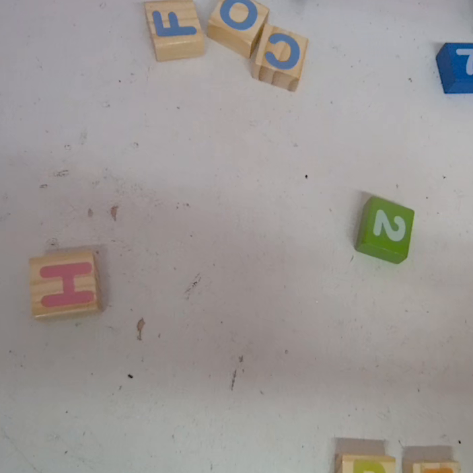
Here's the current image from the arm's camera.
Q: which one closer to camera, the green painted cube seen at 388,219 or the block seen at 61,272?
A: It's the block.
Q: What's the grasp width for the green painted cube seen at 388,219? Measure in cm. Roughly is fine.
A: About 3 cm, judging by the image.
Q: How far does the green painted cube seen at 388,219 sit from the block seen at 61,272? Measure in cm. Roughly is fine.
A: About 18 cm, straight-line.
